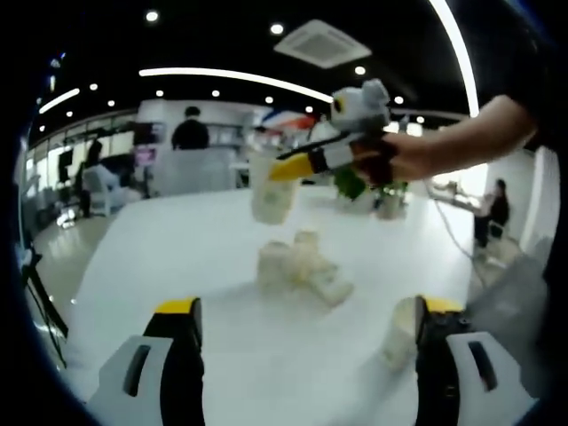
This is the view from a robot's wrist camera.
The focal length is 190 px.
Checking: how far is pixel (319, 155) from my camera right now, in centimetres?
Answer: 21.0 centimetres
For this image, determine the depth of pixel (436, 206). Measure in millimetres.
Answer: 1303 millimetres
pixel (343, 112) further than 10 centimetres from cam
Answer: yep
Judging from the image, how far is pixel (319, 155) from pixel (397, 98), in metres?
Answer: 5.070 metres
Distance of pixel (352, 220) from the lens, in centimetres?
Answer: 75.0 centimetres
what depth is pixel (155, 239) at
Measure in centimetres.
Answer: 42.2 centimetres
